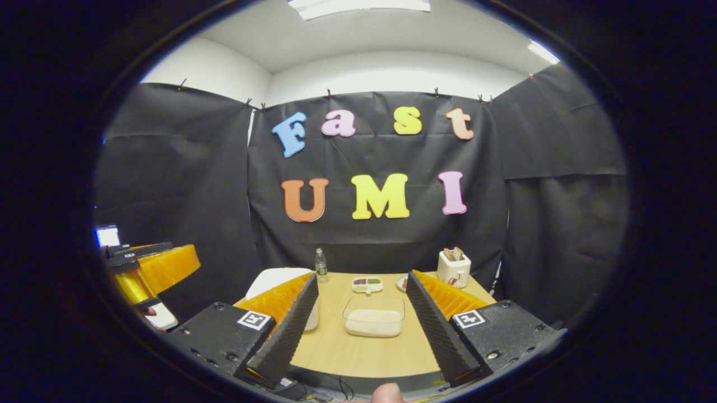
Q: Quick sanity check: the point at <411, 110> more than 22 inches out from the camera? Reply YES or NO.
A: YES
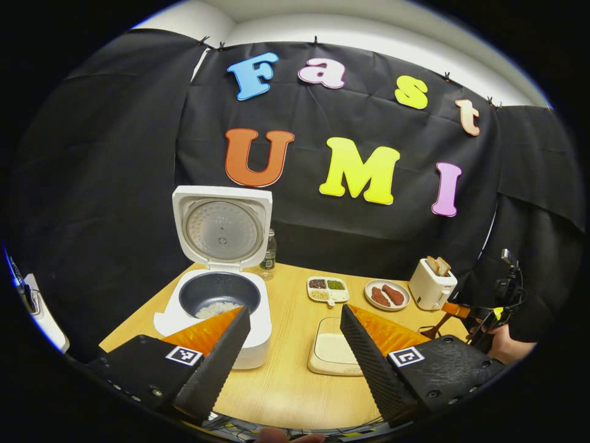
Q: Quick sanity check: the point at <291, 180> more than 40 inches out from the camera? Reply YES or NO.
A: NO
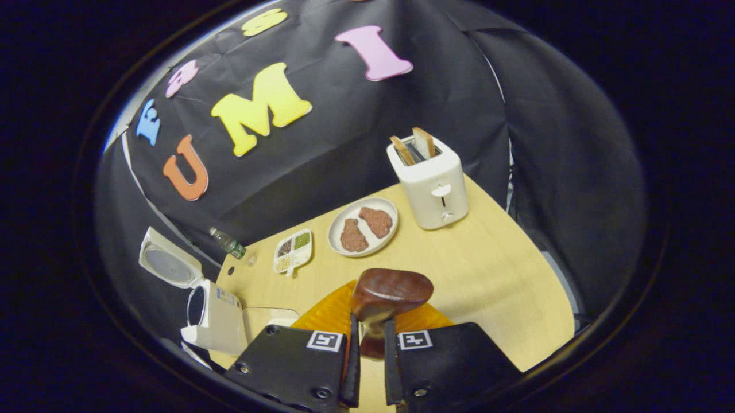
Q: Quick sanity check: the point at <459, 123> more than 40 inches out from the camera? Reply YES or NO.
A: NO
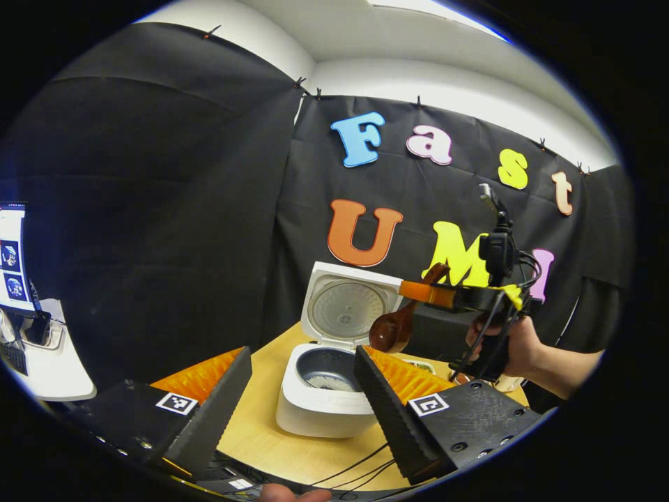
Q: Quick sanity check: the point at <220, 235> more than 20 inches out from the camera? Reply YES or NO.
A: YES
